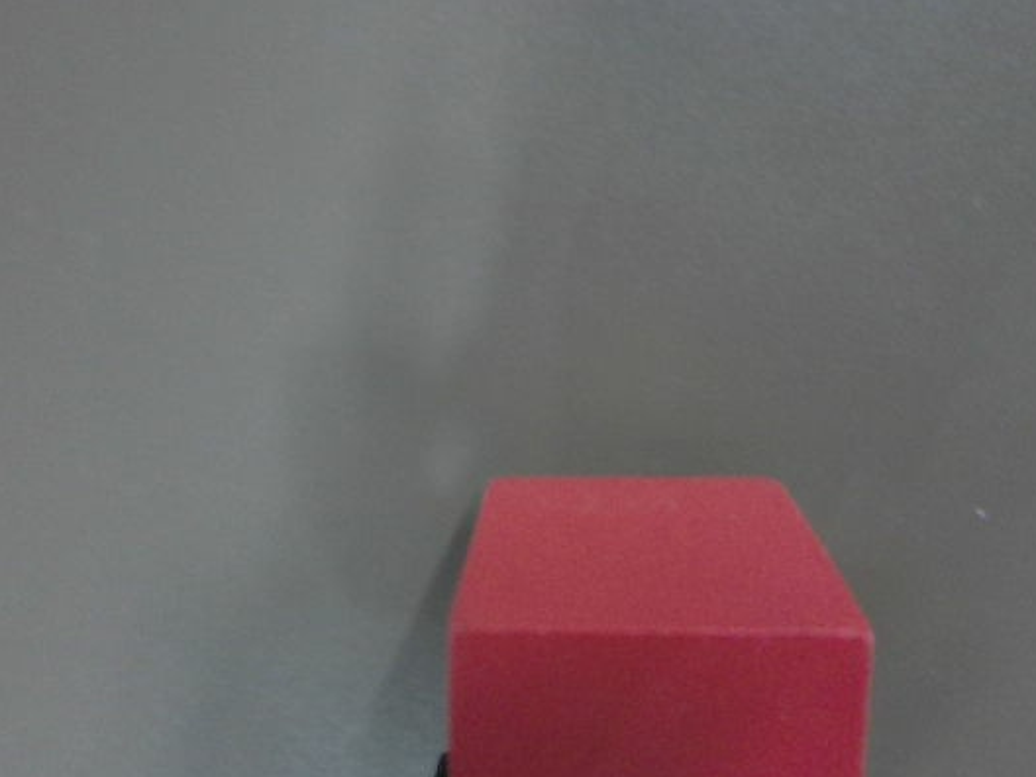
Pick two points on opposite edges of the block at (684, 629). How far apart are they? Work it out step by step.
Actual size ≈ 5.0 cm
Endpoints: (452, 629), (870, 629)
Size in pixels = 870 − 452 = 418 px
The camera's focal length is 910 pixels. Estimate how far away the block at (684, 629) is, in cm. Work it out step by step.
Distance from the camera = focal length × actual size / size in pixels = 910 × 5.0 / 418 = 10.9 cm
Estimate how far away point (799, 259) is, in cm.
16.4
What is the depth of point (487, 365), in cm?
17.0
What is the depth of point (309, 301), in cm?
17.1
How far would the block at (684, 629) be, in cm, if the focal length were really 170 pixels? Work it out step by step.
Distance from the camera = focal length × actual size / size in pixels = 170 × 5.0 / 418 = 2.0 cm
